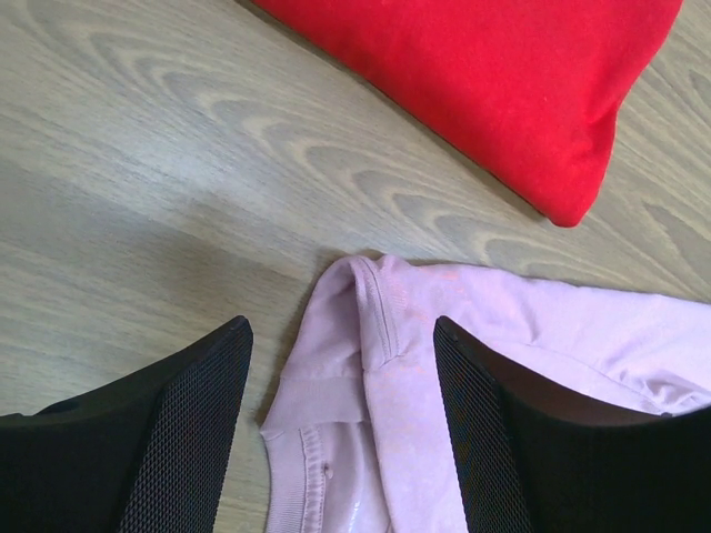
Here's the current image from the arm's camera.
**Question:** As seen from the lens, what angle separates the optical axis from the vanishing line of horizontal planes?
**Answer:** 69°

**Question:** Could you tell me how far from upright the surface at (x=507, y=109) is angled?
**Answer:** 84°

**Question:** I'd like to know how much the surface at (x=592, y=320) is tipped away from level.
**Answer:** 3°

